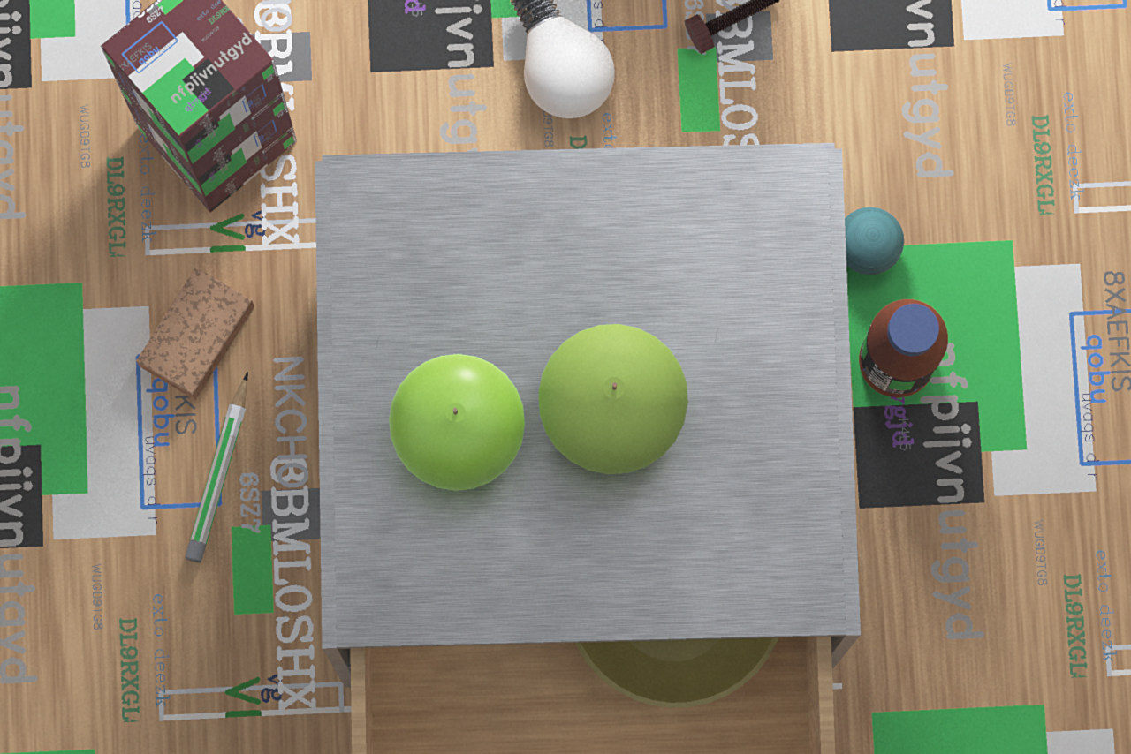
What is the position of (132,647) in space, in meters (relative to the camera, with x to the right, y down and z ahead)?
(-0.270, 0.169, 2.401)

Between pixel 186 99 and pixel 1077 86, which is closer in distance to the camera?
pixel 186 99

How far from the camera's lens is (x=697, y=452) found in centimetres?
217.0

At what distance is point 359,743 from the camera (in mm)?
2173

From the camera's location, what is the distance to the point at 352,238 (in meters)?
2.19

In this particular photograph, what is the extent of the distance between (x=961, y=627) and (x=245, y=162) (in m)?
0.53

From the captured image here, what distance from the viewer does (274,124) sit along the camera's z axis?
237.5 centimetres

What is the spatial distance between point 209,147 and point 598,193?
10.29 inches

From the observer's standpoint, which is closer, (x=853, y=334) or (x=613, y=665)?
(x=613, y=665)

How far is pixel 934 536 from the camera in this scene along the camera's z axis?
2.42 metres

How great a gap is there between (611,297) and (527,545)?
0.489 feet

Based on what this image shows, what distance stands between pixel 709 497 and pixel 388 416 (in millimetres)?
187

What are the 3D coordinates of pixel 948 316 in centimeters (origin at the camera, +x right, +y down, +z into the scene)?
(24.3, -3.8, 243.9)

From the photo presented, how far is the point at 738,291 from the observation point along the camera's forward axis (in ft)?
7.17

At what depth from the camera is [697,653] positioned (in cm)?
226.6

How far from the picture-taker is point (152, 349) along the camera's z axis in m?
2.41

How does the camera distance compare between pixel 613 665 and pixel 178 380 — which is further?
pixel 178 380
